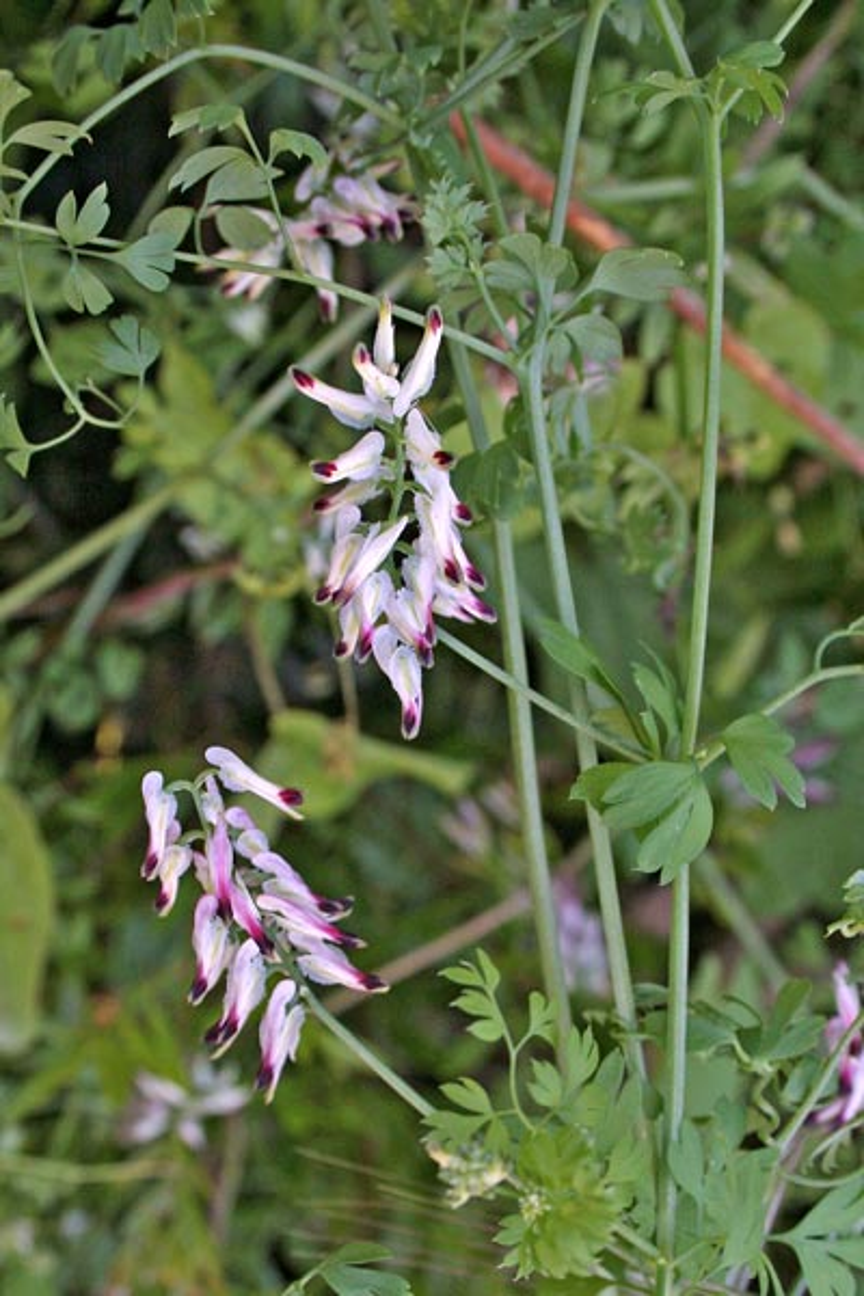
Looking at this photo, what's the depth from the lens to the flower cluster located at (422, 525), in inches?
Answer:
about 7.9 in
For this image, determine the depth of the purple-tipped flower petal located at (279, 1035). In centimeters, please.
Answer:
about 21.5 cm
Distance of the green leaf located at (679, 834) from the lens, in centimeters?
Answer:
about 20.7 cm
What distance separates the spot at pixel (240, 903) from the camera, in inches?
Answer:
about 8.2 in
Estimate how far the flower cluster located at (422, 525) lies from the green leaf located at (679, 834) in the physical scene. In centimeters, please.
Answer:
about 3.6 cm
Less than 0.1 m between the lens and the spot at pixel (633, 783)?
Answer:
no
